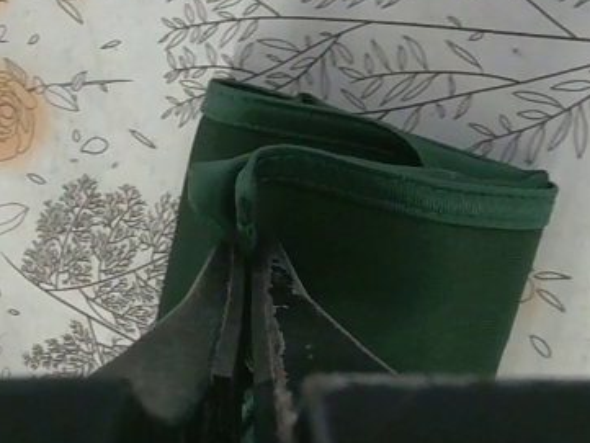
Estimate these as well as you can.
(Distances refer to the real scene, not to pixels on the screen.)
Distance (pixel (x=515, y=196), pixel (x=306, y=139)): 0.05 metres
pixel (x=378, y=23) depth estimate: 0.16 metres
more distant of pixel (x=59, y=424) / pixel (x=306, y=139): Pixel (x=306, y=139)
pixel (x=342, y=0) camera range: 0.16 metres
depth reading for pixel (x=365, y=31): 0.16 metres
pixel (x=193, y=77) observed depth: 0.18 metres
